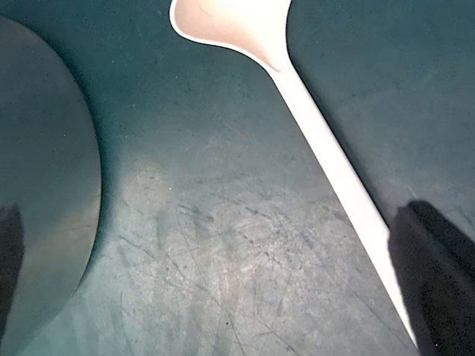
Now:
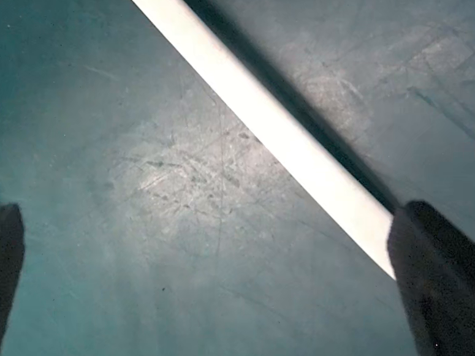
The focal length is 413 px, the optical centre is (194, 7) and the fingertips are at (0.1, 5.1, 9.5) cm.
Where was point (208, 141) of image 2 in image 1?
[297, 205]
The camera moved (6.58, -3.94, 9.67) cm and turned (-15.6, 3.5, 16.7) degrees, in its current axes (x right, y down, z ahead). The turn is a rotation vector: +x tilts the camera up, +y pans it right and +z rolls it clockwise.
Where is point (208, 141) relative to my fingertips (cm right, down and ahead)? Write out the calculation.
Same point in image 1: (297, 205)
Lens distortion: small, but non-square pixels can throw off triangulation
Depth by eye: about 20.4 cm
Right of the camera: about 0.7 cm
Down from the camera: about 6.2 cm
Offset = (right, down, depth) - fingertips = (0.7, 6.2, 20.4) - (0.1, 5.1, 9.5) = (0.6, 1.1, 10.9) cm
Between the fingers? no
